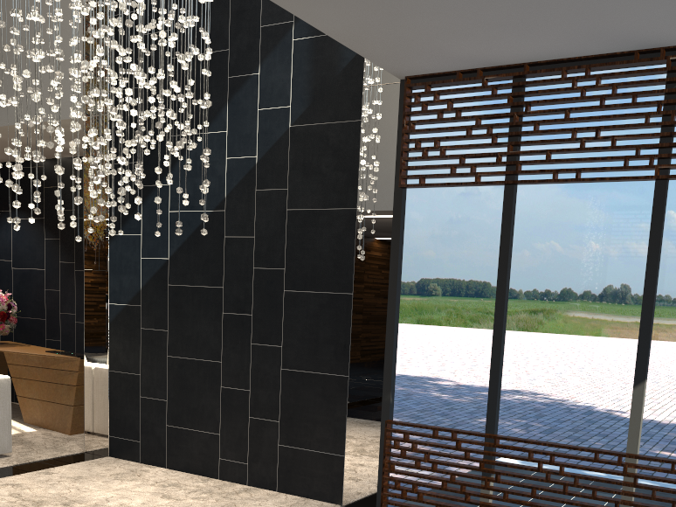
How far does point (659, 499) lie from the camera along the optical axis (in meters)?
3.90

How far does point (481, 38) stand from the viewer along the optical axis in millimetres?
4184

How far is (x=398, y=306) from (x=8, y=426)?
11.4 ft

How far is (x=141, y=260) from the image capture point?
20.2 ft

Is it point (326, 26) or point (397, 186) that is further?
point (397, 186)

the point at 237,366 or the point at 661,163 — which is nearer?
the point at 661,163

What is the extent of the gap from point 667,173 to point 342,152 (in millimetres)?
2055

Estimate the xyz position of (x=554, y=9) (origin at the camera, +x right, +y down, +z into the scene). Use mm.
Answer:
(990, -1088, 3741)

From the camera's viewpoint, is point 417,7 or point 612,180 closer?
point 417,7

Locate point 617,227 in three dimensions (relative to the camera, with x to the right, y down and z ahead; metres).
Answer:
(1.55, -0.14, 4.27)

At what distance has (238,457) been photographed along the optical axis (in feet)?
18.2

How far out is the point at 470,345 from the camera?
4.65 m

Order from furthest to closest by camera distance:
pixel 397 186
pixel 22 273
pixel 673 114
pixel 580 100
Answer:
1. pixel 22 273
2. pixel 397 186
3. pixel 580 100
4. pixel 673 114

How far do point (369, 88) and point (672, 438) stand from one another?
2856 mm

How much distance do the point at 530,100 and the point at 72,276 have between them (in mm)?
5769

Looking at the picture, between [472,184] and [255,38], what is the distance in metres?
2.02

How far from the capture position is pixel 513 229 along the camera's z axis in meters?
4.58

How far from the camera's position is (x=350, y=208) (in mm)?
5182

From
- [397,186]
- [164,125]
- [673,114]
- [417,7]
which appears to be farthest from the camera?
[164,125]

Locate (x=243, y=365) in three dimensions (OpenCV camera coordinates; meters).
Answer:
(-0.71, 0.83, 5.56)

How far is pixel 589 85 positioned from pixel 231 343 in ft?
9.68

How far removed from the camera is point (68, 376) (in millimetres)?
7264

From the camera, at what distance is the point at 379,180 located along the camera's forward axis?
16.7 ft
